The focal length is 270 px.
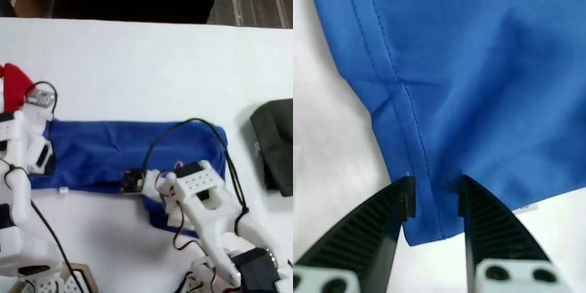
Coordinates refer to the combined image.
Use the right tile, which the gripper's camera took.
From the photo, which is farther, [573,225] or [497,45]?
[573,225]

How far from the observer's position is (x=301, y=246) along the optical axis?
164mm

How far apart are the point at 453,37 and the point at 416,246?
119 mm

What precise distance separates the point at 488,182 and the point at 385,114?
0.060 meters

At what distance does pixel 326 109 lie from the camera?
130 mm

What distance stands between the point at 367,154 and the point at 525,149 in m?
0.079

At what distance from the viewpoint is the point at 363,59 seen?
0.114 metres

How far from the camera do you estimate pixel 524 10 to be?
0.372 feet

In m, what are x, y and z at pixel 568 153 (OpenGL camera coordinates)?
(0.062, -0.004, -0.137)

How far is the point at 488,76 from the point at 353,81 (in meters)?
0.060

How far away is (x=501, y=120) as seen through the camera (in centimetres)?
12.8

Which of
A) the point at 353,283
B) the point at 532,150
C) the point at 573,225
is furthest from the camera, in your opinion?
the point at 573,225

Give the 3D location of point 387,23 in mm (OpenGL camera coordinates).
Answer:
(-21, 49, -110)

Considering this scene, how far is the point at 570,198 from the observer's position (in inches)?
6.14

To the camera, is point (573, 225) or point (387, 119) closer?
point (387, 119)

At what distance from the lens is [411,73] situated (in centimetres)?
11.8

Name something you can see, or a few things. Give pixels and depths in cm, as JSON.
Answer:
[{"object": "blue shirt", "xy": [489, 104], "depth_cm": 12.8}]

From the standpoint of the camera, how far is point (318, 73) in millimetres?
123
